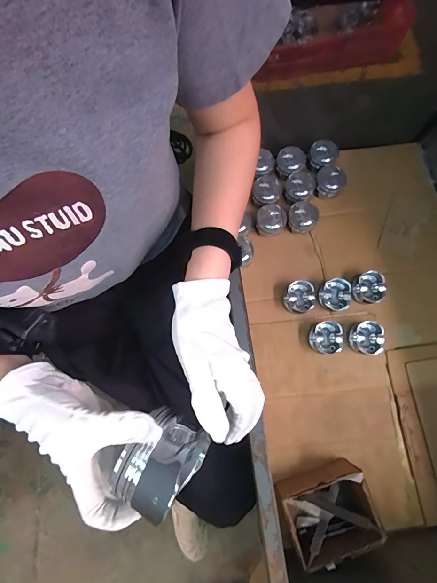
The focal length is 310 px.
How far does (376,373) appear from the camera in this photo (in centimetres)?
83.0

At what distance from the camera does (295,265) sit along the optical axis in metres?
0.888

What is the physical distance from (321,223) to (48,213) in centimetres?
94.7

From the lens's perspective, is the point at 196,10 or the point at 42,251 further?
the point at 42,251

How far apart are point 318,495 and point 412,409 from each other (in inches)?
12.90

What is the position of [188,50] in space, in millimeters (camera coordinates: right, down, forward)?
(-21, -173, 223)

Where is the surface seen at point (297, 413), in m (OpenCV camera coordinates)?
(0.218, 0.336, 0.854)

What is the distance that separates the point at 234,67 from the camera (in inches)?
10.10

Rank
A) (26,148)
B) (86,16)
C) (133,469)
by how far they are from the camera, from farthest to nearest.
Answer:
1. (133,469)
2. (26,148)
3. (86,16)

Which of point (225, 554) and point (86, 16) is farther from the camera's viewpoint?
point (225, 554)

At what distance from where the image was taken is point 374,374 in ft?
2.723

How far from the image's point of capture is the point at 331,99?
1.187m

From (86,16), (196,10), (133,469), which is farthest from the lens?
(133,469)

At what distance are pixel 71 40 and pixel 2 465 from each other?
3.980 feet

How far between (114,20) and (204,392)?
0.263 meters

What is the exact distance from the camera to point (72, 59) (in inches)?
6.50

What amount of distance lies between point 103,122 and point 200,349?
18.4 cm

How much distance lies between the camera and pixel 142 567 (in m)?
0.895

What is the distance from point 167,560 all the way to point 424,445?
0.790 meters

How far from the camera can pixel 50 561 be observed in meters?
0.908

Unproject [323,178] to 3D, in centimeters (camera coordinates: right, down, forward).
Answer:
(29.7, -32.0, 88.1)

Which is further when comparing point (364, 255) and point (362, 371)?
point (364, 255)

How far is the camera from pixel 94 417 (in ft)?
0.818
